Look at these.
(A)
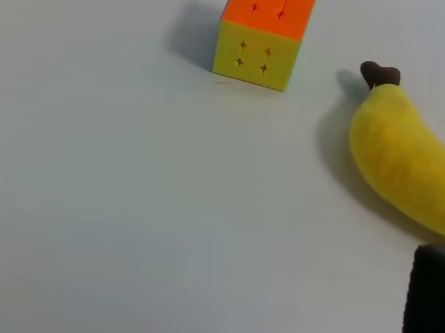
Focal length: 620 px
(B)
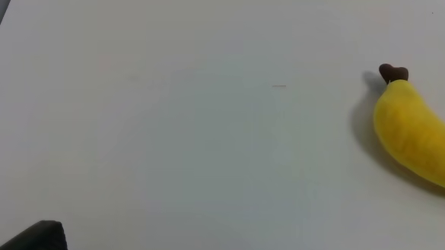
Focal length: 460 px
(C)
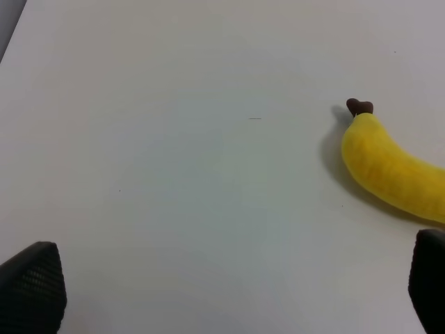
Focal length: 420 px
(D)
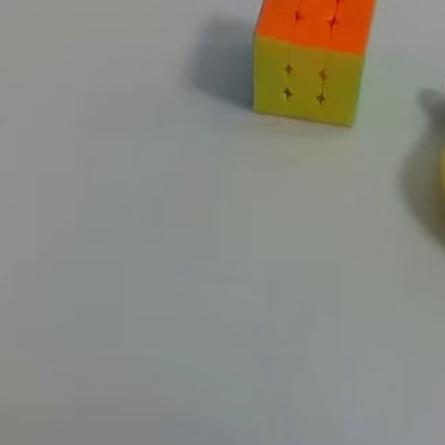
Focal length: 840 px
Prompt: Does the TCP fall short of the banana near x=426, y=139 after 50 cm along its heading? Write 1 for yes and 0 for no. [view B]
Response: 0

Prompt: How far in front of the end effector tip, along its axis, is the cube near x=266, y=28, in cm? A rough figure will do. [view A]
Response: 30 cm.

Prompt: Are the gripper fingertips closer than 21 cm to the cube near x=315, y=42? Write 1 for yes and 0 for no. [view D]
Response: 0

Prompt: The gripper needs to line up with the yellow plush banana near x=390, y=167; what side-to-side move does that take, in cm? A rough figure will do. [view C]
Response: 15 cm right.

